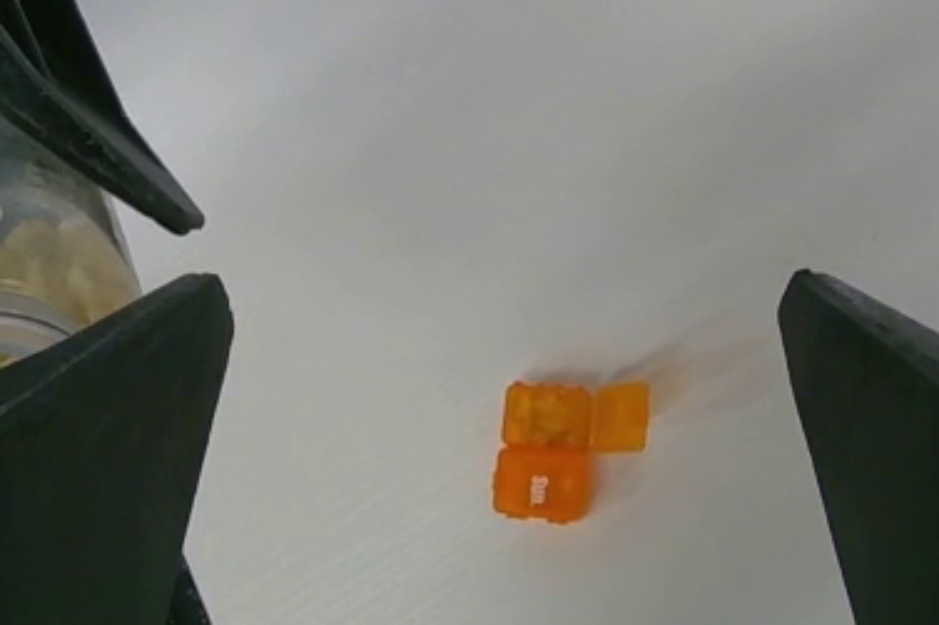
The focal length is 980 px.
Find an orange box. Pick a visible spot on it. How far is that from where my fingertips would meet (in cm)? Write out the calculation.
Where the fingertips would meet: pixel (501, 293), depth ≈ 14.9 cm
Orange box: pixel (544, 486), depth ≈ 41.7 cm
Ahead = object depth − fingertip depth = 41.7 − 14.9 = 26.8 cm
Right of the fingertips ≈ 1.6 cm
Down from the fingertips ≈ 11.3 cm
Straight-line distance = √(ahead² + right² + down²) = √(26.8² + 1.6² + 11.3²) = 29.1 cm
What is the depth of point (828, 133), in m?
0.47
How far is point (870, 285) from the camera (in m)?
0.44
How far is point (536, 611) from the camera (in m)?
0.42
